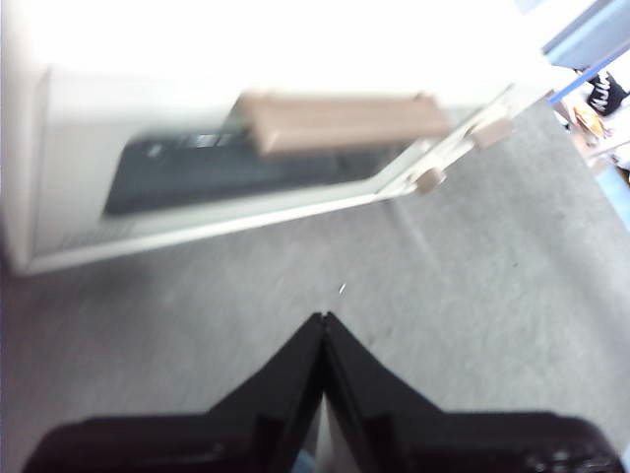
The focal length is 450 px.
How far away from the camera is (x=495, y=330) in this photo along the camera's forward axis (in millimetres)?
505

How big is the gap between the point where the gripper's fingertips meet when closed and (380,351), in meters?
0.303

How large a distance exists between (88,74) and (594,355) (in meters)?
0.643

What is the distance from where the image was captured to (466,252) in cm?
53.6

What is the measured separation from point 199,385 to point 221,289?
0.075 m

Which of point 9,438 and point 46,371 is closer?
point 9,438

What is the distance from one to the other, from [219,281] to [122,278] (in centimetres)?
7.1

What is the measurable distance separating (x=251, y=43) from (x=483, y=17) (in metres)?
0.213

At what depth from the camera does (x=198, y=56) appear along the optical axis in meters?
0.172

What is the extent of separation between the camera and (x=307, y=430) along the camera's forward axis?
0.098 m

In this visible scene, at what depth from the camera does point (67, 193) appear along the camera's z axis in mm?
221

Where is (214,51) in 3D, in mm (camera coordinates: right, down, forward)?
(-43, -73, 177)

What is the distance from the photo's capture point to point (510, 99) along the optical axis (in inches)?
13.30

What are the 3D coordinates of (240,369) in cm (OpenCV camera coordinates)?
(-6.2, 10.0, 33.8)

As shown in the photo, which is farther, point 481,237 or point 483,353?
point 481,237

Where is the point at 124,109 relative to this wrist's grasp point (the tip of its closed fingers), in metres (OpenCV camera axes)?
(-0.079, -0.080, 0.053)

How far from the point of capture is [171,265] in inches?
13.56

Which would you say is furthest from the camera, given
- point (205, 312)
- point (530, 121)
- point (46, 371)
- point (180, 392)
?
point (530, 121)

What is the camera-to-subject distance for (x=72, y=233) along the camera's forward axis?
26.0cm

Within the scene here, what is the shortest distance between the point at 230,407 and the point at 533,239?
0.622 meters

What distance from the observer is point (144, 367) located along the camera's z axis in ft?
1.002

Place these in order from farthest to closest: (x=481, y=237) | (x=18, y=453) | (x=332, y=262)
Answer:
(x=481, y=237)
(x=332, y=262)
(x=18, y=453)

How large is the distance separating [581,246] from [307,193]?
521mm

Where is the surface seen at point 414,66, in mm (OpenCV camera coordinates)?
(52, -95, 250)

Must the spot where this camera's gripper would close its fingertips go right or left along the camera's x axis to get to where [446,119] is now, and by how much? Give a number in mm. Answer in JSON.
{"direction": "right", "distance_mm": 73}

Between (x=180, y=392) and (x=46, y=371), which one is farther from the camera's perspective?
(x=180, y=392)

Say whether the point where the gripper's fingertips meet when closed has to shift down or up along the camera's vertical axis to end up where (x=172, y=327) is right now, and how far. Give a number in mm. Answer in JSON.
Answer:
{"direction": "down", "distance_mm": 36}
